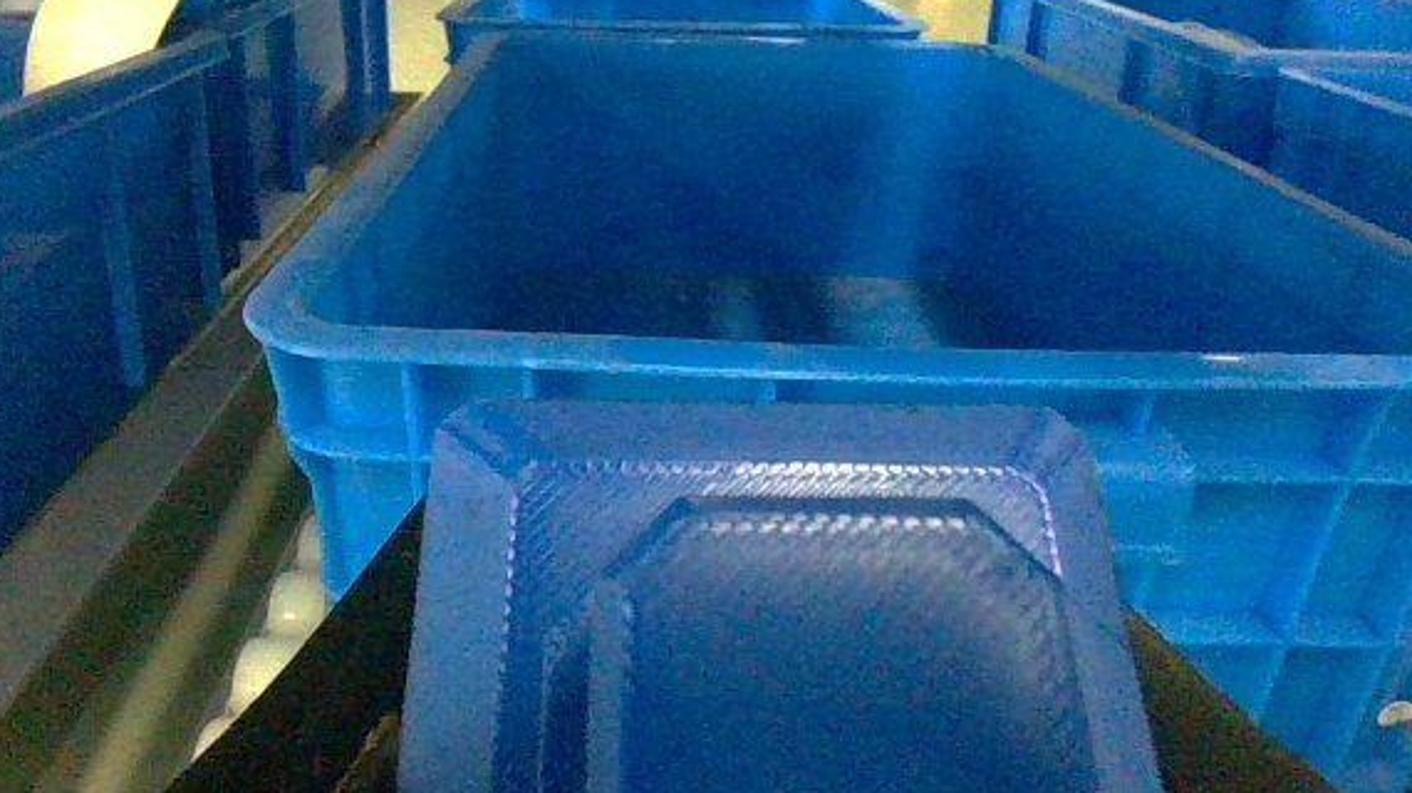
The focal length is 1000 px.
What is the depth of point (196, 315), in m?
0.575
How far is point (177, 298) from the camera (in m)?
0.549
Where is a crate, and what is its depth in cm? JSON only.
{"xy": [920, 548], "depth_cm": 6.5}
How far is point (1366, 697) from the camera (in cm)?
25.5
